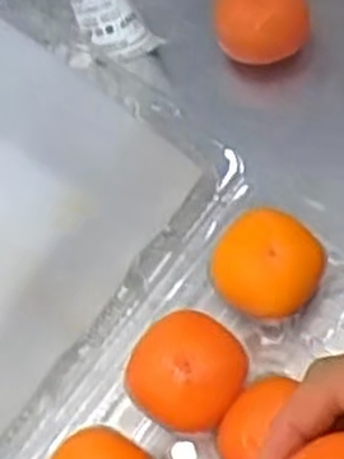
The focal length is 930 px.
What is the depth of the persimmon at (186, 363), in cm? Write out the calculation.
Edge pixels: (219, 322), (151, 418)
Actual size ≈ 5.7 cm
Apparent size = √((219 - 151)² + (418 - 322)²) = 118 px
Depth = focal length · actual size / apparent size = 930 · 5.7 / 118 = 44.9 cm
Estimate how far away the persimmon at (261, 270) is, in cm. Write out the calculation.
Edge pixels: (223, 232), (309, 301)
Actual size ≈ 5.7 cm
Apparent size = √((309 - 223)² + (301 - 232)²) = 110 px
Depth = focal length · actual size / apparent size = 930 · 5.7 / 110 = 48.2 cm
